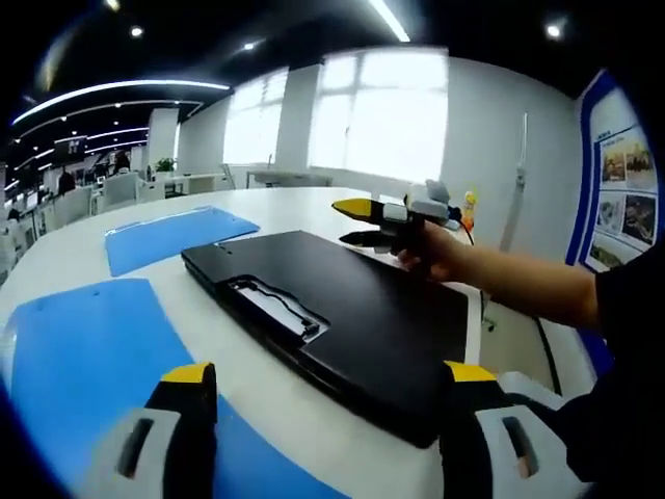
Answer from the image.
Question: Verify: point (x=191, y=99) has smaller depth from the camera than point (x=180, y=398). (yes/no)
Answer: no

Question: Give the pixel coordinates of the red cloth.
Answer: not found

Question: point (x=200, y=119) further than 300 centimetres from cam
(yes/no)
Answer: yes

